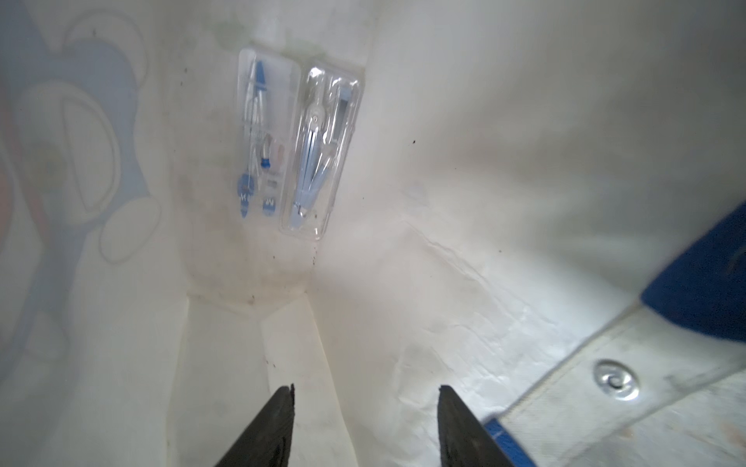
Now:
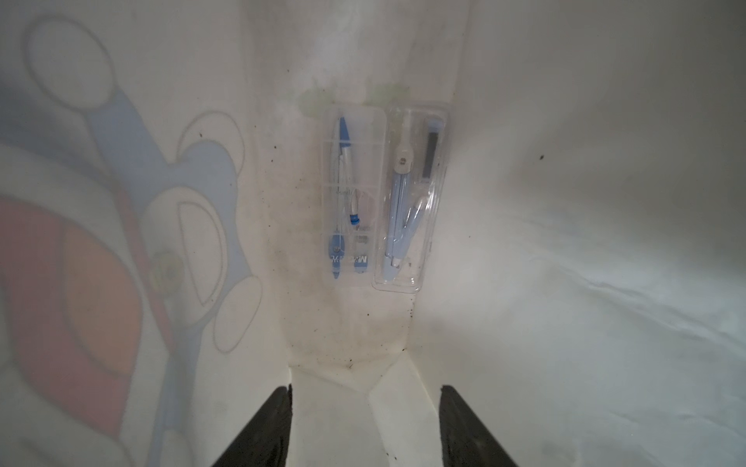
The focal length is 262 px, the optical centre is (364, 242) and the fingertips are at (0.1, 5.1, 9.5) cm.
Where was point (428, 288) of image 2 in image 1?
[328, 240]
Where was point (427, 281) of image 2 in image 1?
[328, 233]
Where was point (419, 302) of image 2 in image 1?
[321, 251]
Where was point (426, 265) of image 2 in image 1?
[329, 219]
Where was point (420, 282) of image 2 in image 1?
[322, 233]
